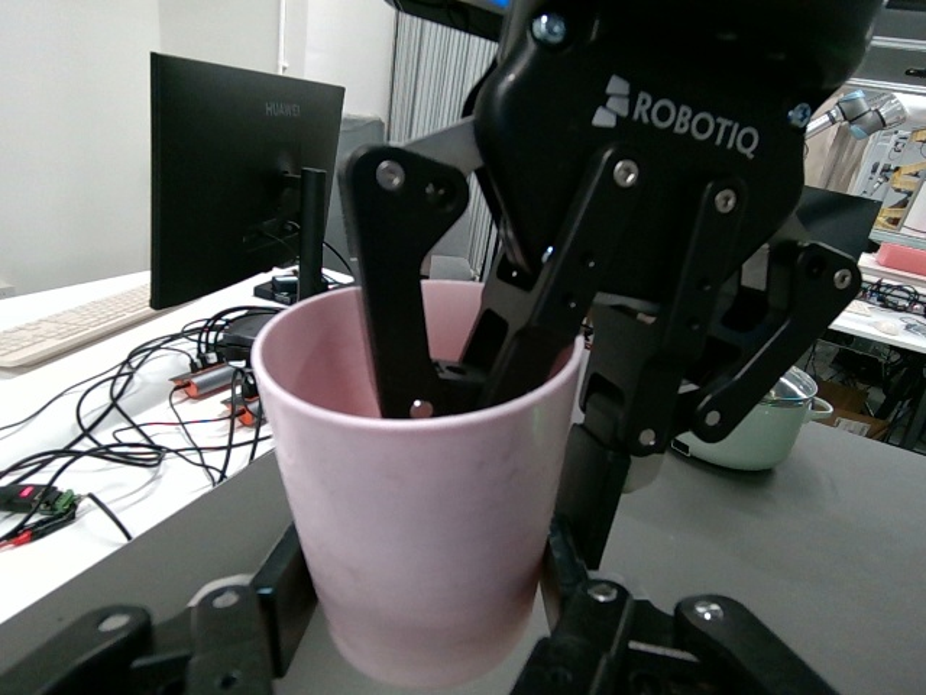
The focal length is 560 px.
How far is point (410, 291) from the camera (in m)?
0.117
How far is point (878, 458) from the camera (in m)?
1.024
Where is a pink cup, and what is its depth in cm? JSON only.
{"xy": [423, 514], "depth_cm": 9.9}
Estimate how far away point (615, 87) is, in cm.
11.5
